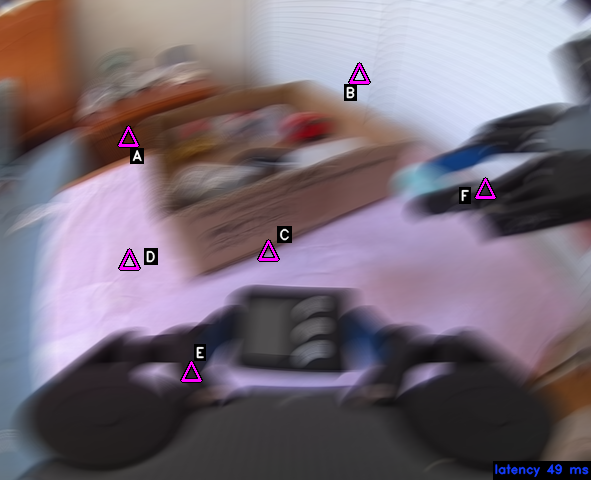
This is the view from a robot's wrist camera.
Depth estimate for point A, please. 733 millimeters
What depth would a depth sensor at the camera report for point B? 697 millimeters
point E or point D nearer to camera point E
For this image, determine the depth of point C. 259 millimeters
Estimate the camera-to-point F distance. 138 millimeters
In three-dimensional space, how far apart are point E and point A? 921 millimeters
